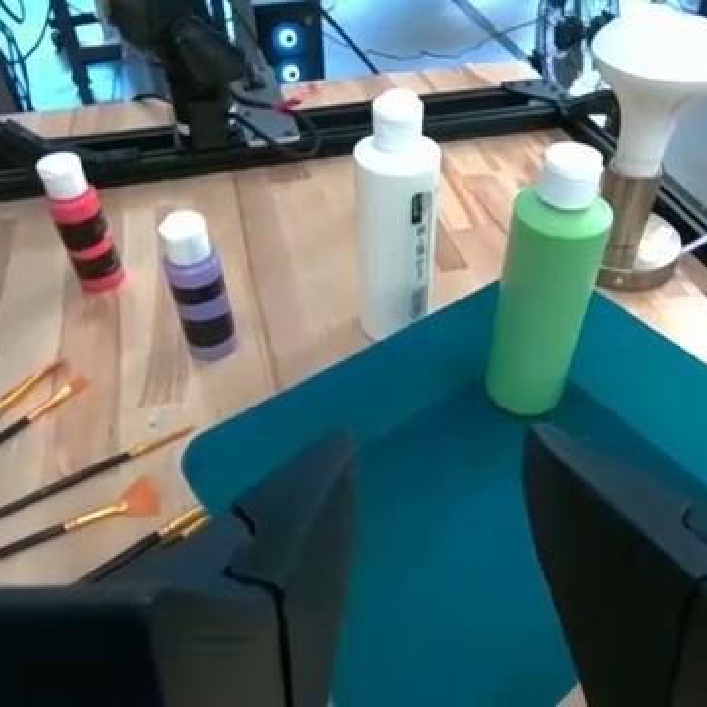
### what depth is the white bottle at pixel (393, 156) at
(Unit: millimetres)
352 millimetres.

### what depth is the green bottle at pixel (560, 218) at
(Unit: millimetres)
308 millimetres.

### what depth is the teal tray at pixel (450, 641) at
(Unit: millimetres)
303 millimetres.

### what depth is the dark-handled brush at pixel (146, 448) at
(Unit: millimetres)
378 millimetres.

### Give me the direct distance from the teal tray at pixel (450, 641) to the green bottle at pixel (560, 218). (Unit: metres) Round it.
0.21 metres.

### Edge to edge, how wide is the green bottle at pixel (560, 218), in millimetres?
45 millimetres.

